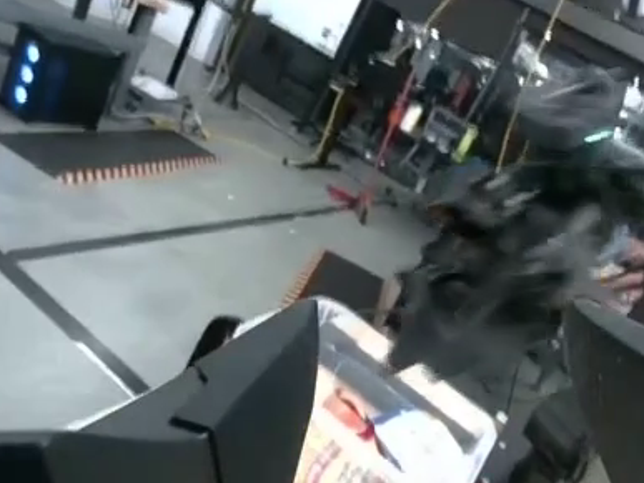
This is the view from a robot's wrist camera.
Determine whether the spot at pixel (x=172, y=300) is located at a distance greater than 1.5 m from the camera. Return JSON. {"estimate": true}
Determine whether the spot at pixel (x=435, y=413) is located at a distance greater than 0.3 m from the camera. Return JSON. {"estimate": true}
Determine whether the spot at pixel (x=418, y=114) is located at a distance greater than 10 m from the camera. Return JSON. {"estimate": false}
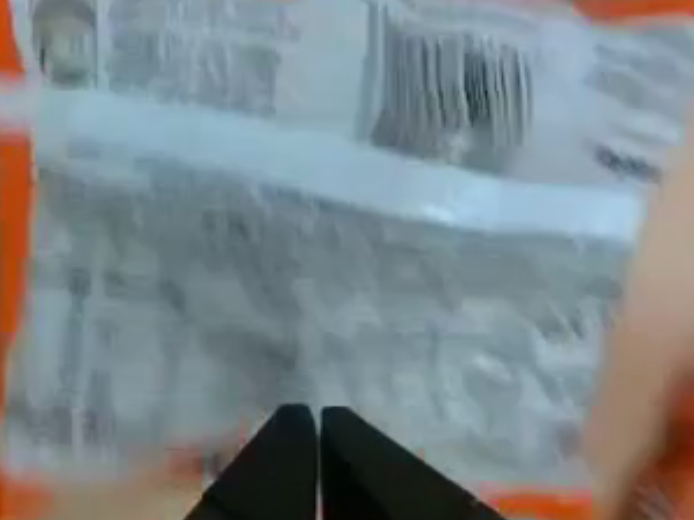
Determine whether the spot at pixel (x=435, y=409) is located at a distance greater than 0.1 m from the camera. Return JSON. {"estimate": true}
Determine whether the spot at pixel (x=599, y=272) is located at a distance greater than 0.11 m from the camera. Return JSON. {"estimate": true}
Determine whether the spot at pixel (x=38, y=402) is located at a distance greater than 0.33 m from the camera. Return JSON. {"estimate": false}
